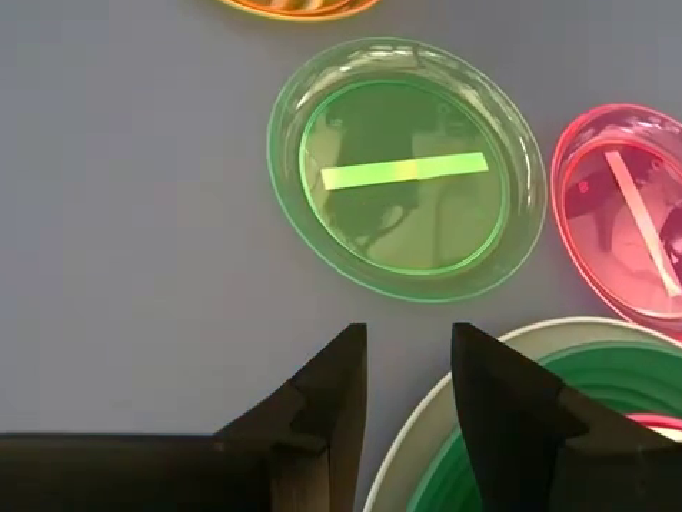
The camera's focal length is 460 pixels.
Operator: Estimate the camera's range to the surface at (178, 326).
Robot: Approx. 207 mm.
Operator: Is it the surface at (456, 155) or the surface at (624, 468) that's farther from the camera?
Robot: The surface at (456, 155).
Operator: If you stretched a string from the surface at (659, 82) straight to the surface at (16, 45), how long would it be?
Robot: Approx. 418 mm.
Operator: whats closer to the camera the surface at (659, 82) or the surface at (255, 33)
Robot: The surface at (255, 33).
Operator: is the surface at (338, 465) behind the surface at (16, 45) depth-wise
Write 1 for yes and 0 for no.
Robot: 0
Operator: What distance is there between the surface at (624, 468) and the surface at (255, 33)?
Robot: Approx. 282 mm.
